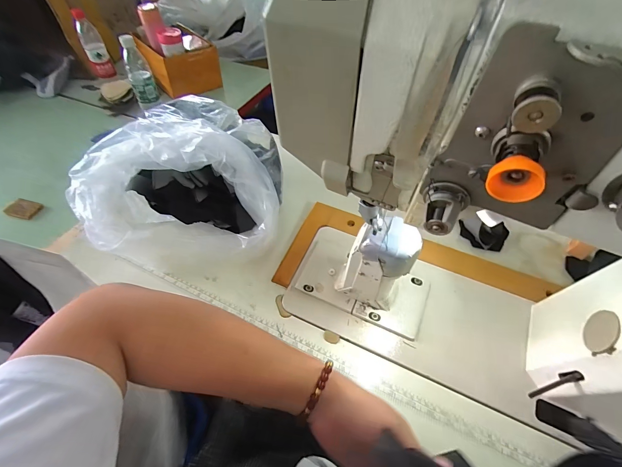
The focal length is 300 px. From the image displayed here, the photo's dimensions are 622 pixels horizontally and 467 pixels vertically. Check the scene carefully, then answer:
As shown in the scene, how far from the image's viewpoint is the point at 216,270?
0.517 metres

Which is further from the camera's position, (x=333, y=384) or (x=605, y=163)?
(x=333, y=384)

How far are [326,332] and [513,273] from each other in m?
0.323

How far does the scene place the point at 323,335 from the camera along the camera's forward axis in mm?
454

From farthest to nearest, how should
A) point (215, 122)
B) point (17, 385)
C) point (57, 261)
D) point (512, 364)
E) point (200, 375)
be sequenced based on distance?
1. point (215, 122)
2. point (512, 364)
3. point (57, 261)
4. point (200, 375)
5. point (17, 385)

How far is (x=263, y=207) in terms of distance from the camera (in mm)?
472

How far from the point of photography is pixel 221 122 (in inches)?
21.92

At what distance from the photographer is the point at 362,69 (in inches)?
6.57

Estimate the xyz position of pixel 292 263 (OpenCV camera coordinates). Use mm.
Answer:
(-33, 53, 518)

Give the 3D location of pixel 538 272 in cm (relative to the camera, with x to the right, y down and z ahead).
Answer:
(41.9, 7.3, 56.0)

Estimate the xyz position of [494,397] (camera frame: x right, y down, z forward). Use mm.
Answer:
(246, 220, 406)

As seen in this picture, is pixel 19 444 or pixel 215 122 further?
pixel 215 122

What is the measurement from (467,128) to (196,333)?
256 mm

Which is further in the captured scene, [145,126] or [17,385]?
[145,126]

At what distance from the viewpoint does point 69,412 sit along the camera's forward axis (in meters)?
0.186

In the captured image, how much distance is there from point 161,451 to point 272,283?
0.265 metres

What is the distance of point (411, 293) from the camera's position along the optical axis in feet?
1.570

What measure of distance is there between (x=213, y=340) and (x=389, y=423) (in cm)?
17.2

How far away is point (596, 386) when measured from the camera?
0.332 metres

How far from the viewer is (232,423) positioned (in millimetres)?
497

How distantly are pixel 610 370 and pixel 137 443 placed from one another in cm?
50.5

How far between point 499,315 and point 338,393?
0.319 meters

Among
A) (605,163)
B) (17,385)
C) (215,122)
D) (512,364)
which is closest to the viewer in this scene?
(605,163)
